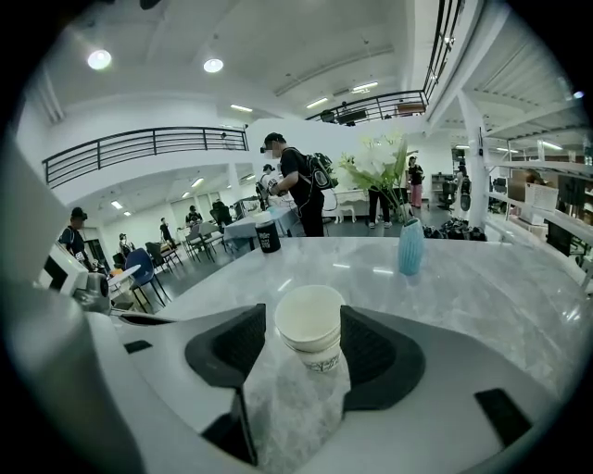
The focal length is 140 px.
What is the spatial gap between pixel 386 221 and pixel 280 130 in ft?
11.797

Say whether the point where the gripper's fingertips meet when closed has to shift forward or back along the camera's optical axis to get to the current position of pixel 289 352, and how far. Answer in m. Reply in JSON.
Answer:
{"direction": "forward", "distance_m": 0.071}

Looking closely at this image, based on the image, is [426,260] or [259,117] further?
[259,117]

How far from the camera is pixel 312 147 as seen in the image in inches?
124.69

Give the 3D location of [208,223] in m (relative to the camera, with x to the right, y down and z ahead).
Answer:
(-2.061, -0.337, 2.802)

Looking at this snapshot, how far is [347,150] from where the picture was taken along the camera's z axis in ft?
9.594

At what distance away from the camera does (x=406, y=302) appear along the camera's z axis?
0.688 ft

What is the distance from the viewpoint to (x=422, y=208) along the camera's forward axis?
3.074 metres

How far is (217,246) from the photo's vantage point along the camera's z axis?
3.783 metres

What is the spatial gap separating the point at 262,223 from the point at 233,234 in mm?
1125

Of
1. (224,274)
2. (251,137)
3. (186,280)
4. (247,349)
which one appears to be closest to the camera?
(247,349)

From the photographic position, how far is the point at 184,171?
3.158 m

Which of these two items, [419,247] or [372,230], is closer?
[419,247]

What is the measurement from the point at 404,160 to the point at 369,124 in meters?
4.595

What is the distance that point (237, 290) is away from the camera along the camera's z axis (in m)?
0.354

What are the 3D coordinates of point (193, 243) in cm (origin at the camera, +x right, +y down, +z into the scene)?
(-238.7, 9.9, 268.7)

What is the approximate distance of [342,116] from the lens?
143.08 inches

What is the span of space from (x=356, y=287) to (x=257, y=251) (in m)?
0.448

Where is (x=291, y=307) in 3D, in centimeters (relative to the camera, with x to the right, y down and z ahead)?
(-0.9, 7.4, 14.0)

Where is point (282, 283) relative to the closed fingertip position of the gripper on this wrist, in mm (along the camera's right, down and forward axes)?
(-39, 64, 245)

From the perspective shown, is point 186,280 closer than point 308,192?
No

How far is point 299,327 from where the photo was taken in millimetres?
118

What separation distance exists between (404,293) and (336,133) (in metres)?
3.828

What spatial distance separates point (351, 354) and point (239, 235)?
1538 mm

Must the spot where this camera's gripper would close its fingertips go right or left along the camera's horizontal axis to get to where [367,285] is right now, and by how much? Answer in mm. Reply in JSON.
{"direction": "right", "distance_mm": 154}

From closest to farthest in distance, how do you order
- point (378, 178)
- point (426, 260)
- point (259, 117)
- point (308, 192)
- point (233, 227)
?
point (378, 178) → point (426, 260) → point (308, 192) → point (233, 227) → point (259, 117)

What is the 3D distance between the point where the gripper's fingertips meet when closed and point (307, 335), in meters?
0.035
